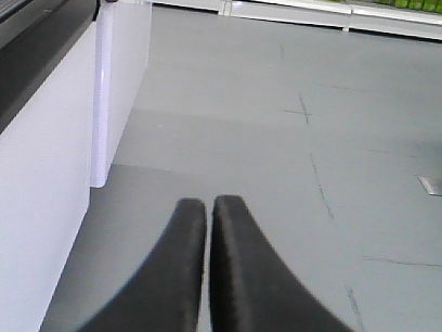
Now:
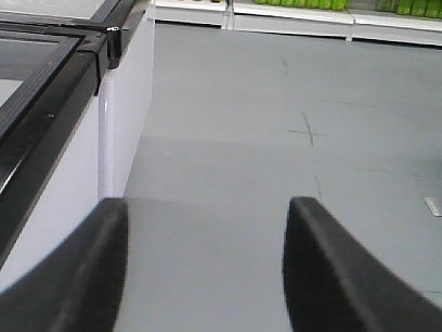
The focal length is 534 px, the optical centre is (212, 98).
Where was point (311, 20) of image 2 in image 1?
[309, 8]
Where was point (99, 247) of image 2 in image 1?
on the gripper
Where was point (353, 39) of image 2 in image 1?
[350, 30]
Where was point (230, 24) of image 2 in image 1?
[227, 10]
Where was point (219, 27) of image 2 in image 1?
[216, 13]
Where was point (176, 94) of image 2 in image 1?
[171, 72]
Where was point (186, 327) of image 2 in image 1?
hidden
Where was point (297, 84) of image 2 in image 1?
[293, 67]
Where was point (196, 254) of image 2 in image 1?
hidden
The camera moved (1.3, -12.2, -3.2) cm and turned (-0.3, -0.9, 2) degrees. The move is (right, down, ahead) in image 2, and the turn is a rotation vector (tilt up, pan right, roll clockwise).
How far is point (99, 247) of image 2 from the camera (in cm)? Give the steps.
Same point in image 1: it moves with the camera, so can't triangulate
Depth by eye ≈ 9.1 cm
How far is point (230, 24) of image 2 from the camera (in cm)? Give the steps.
Same point in image 1: (227, 10)
Lens distortion: small
Corrected for the turn = (227, 10) rotated by (0.3, 0.9, -2) degrees = (232, 6)
Parallax in y = 6 − 24 = -18 px
Pixels from centre = 6 − 98 = -92 px
Depth = (focal length × move down − pixels from centre × move ahead) / parallax = (534 × (-12.2) − (-92) × (-3.2)) / (-18) = (-6514.8 − 294.4) / (-18) = -6809.2 / (-18) = 378.3 cm
